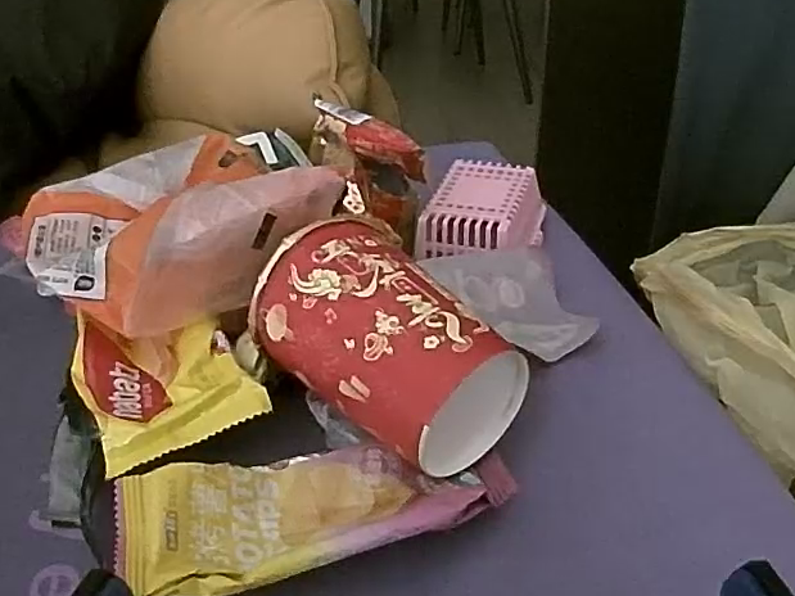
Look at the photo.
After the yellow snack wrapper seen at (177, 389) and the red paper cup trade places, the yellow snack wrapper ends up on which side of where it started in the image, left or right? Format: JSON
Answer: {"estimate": "right"}
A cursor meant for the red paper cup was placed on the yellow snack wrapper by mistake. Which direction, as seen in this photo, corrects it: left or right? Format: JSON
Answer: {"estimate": "right"}
